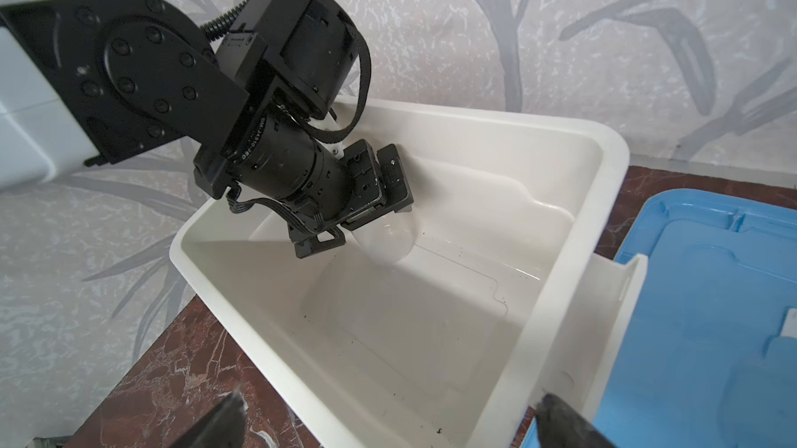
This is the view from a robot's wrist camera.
A gripper heading camera-left to come level with the blue lid halts here. Which error is this, stopped short or overshot?
1. stopped short
2. overshot

2

Would nudging the camera rightward bring the blue lid closer to the middle of the view?
1. no
2. yes

2

